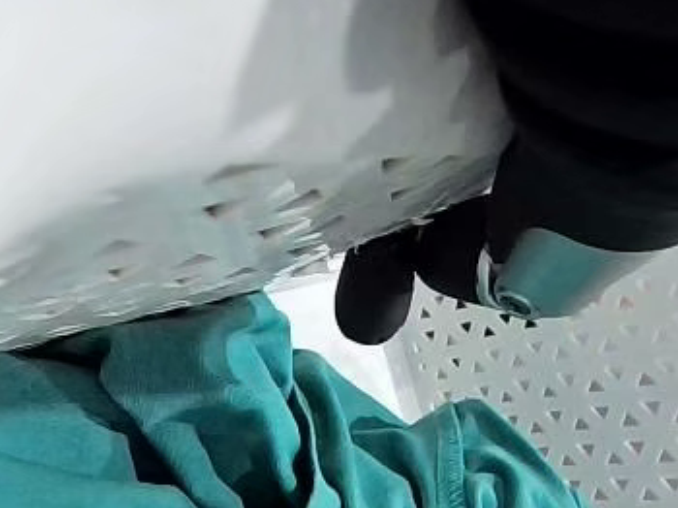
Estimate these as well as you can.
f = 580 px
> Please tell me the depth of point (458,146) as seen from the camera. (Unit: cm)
Close to 7.3 cm.
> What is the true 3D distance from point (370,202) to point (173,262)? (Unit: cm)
They're about 2.9 cm apart.
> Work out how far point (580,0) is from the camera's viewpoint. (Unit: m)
Estimated at 0.051 m.
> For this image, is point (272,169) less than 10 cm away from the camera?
Yes.
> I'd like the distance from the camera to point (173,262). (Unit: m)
I'd say 0.078 m.
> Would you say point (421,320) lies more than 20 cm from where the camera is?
Yes.
